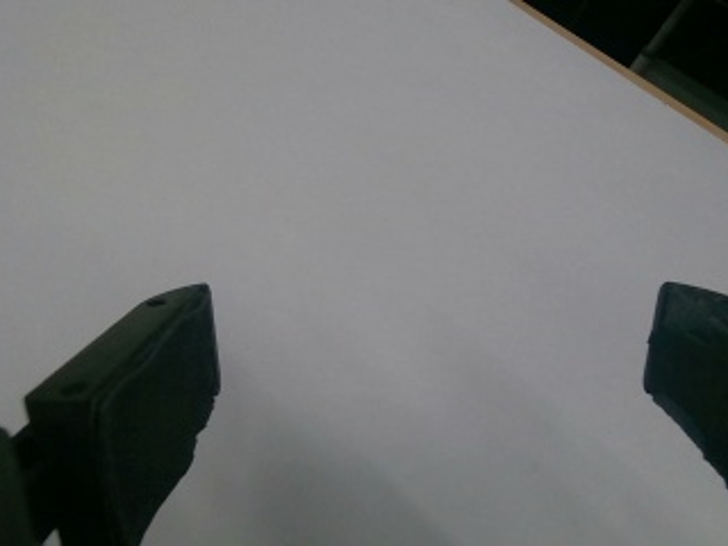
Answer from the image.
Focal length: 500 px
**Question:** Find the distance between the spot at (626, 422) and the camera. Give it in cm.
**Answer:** 16.4cm.

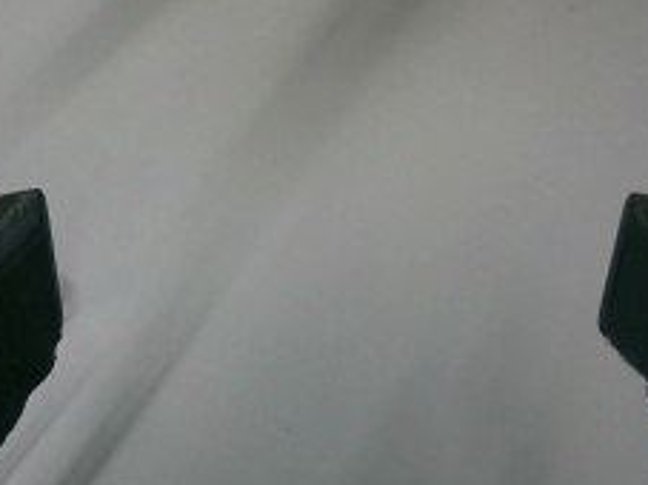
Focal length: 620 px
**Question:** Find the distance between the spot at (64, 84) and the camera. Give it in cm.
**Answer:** 25.0cm.

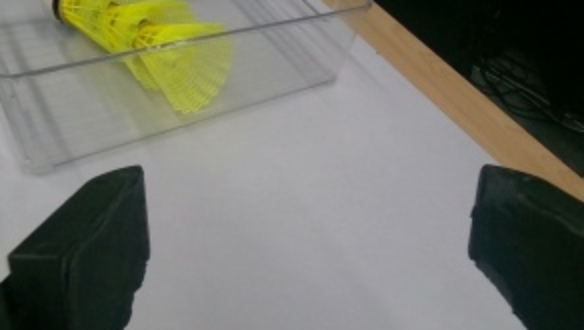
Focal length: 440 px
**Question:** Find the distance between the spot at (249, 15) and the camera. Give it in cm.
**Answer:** 41.6cm.

